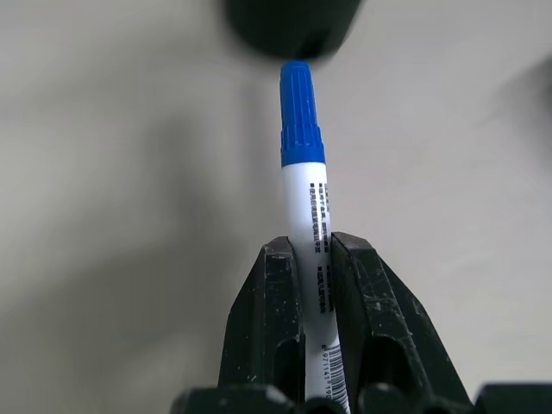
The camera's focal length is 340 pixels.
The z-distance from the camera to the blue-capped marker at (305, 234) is 9 centimeters.
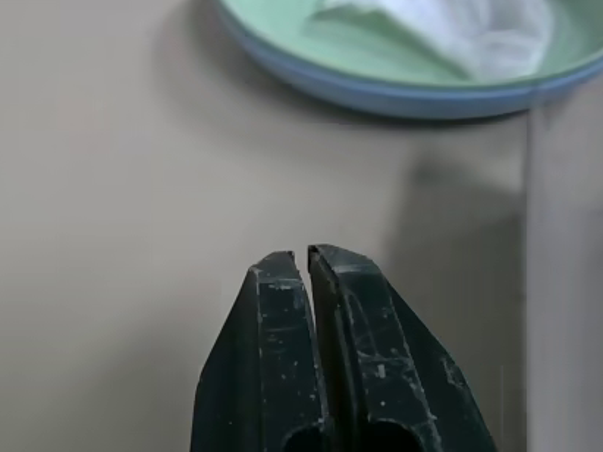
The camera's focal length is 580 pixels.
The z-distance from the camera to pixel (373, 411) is 6 centimeters.
